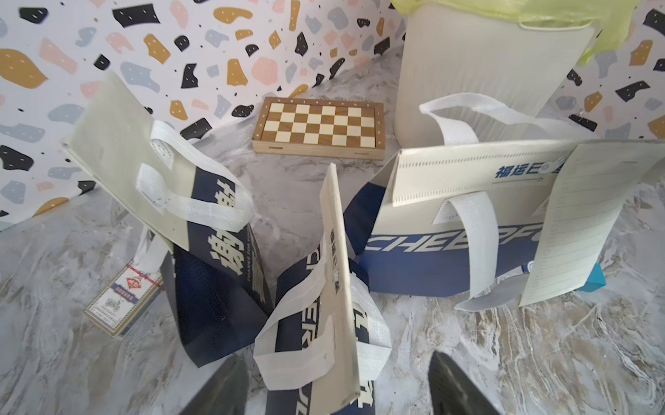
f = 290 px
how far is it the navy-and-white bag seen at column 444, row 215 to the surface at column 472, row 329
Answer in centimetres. Estimated: 24.3 centimetres.
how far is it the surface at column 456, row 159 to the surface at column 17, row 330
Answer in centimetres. Estimated: 53.3 centimetres.
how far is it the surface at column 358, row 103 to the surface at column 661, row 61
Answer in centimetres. Estimated: 52.5 centimetres.
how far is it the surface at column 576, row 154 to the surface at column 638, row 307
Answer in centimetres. Estimated: 37.8 centimetres.
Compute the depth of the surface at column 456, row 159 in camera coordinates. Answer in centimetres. That's 16.1 centimetres.
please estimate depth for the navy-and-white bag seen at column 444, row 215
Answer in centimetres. Maybe 20.1 centimetres.
